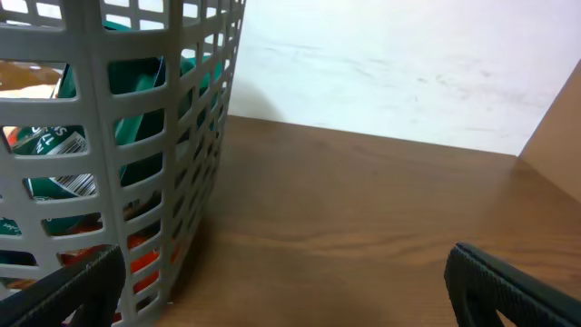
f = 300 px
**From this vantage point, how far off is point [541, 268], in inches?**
13.9 in

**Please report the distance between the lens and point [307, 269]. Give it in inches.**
11.8 in

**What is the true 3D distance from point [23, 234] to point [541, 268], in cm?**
48.8 cm

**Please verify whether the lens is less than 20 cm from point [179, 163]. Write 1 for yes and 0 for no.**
1

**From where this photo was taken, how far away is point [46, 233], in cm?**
12.5 cm

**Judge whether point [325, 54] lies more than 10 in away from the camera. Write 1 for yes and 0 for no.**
1

